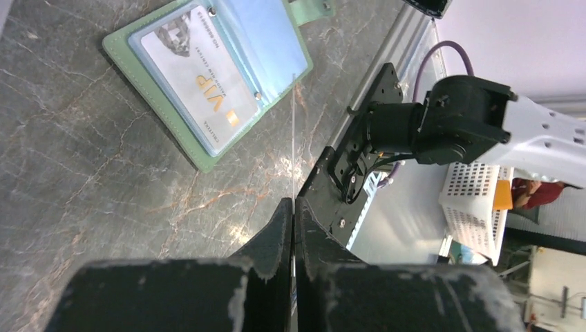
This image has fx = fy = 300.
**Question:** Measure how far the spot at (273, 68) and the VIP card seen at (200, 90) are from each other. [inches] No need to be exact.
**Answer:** 3

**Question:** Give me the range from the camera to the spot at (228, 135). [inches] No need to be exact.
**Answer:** 9

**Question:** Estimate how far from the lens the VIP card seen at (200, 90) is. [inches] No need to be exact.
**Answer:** 8

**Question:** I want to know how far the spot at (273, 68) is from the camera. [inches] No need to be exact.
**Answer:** 10

